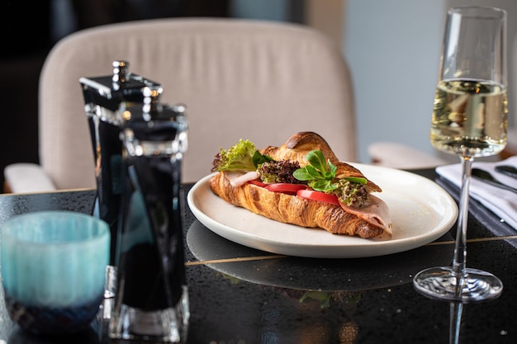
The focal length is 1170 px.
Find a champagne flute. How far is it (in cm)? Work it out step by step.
Position in the image: (467, 132)
Edges: (455, 300), (477, 8)
Span in the image = sqrt((477 - 455)**2 + (300 - 8)**2) = 293 px
Actual span ~ 23.1 cm
Distance from the camera = focal length * actual span / span in the image = 1170 * 23.1 / 293 = 92.2 cm
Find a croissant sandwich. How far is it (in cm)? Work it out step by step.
Position in the image: (301, 186)
Edges: (214, 160), (389, 214)
Span in the image = sqrt((389 - 214)**2 + (214 - 160)**2) = 183 px
Actual span ~ 16.7 cm
Distance from the camera = focal length * actual span / span in the image = 1170 * 16.7 / 183 = 106.8 cm
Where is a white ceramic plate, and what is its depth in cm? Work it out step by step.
Position in the image: (293, 240)
Edges: (201, 223), (457, 213)
Span in the image = sqrt((457 - 201)**2 + (223 - 213)**2) = 256 px
Actual span ~ 23.5 cm
Distance from the camera = focal length * actual span / span in the image = 1170 * 23.5 / 256 = 107.4 cm
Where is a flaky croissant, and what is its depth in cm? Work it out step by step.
Position in the image: (301, 204)
Edges: (214, 175), (389, 219)
Span in the image = sqrt((389 - 214)**2 + (219 - 175)**2) = 180 px
Actual span ~ 16.3 cm
Distance from the camera = focal length * actual span / span in the image = 1170 * 16.3 / 180 = 106.0 cm
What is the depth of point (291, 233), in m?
1.053
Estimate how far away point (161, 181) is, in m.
0.826
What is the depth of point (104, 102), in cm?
91.0
